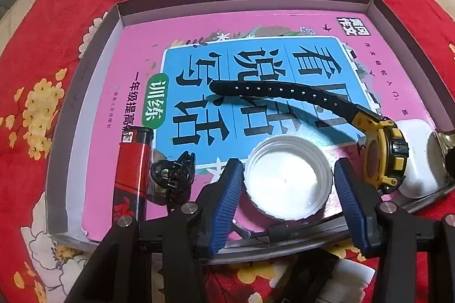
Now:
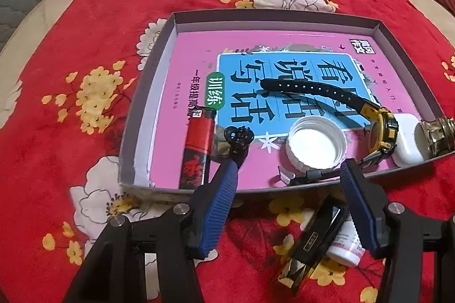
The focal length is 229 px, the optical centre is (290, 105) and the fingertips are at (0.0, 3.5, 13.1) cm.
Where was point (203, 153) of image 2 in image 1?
[134, 193]
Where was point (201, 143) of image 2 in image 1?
[131, 179]
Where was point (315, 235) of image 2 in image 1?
[286, 302]
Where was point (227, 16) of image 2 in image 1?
out of view
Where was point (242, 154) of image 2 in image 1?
[181, 197]
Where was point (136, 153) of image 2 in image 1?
[67, 191]
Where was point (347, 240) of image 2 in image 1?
out of view
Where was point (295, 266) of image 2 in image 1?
out of view
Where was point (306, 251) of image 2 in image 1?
out of view
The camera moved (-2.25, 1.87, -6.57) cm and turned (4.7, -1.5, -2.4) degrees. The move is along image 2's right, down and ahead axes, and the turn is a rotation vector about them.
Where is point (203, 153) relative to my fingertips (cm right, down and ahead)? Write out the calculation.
Same point in image 1: (134, 193)
Lens distortion: too large to triangulate
Estimated depth ≈ 16.6 cm
Right of the camera ≈ -6.8 cm
Down from the camera ≈ 3.7 cm
Offset = (right, down, depth) - fingertips = (-6.8, 3.7, 16.6) - (0.0, 3.5, 13.1) = (-6.8, 0.2, 3.5) cm
Between the fingers? no
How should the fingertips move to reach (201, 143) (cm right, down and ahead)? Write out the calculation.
Same point in image 1: (131, 179)
Lens distortion: too large to triangulate
Estimated depth ≈ 17.1 cm
Right of the camera ≈ -7.1 cm
Down from the camera ≈ 3.0 cm
Offset = (right, down, depth) - fingertips = (-7.1, 3.0, 17.1) - (0.0, 3.5, 13.1) = (-7.1, -0.5, 4.0) cm
Between the fingers? no
